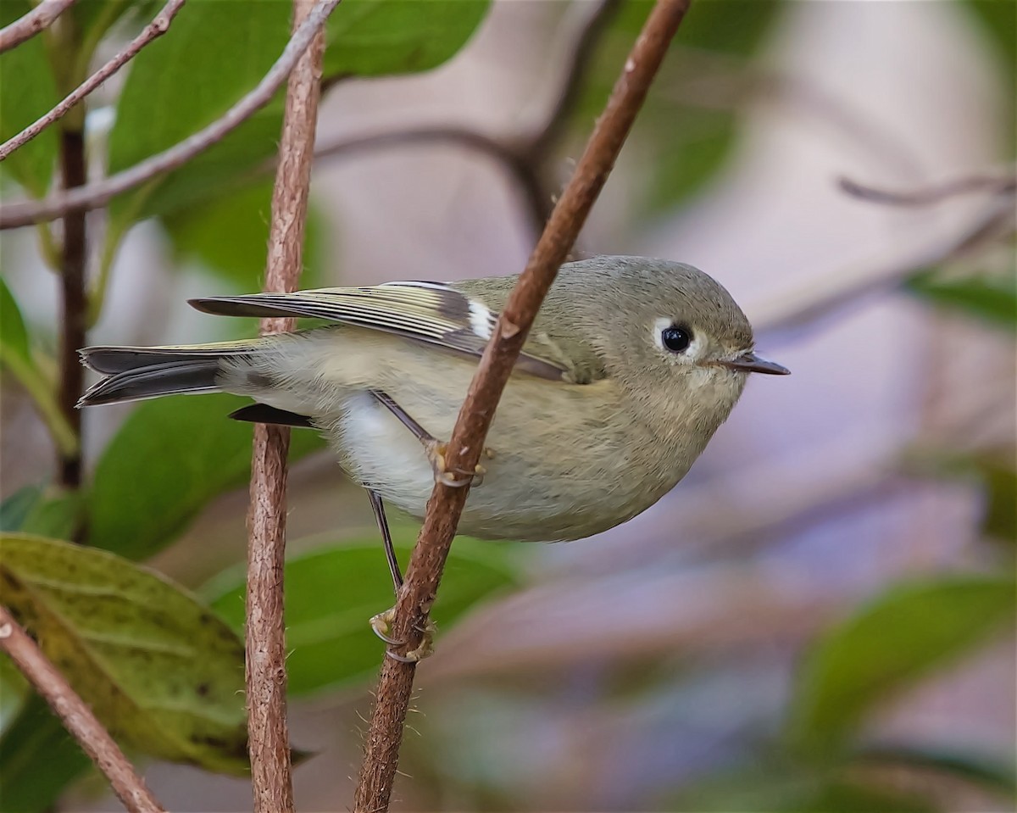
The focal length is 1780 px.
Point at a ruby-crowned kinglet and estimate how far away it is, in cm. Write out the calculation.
Pixel: (420, 364)
Edge pixels: (85, 359), (781, 374)
Size in pixels = sqrt((781 - 85)^2 + (374 - 359)^2) = 696 px
Real size ≈ 9.4 cm
Distance = focal length * real size / size in pixels = 1780 * 9.4 / 696 = 24.0 cm
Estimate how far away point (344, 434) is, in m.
0.245
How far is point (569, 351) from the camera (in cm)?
24.1
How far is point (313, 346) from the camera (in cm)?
24.4
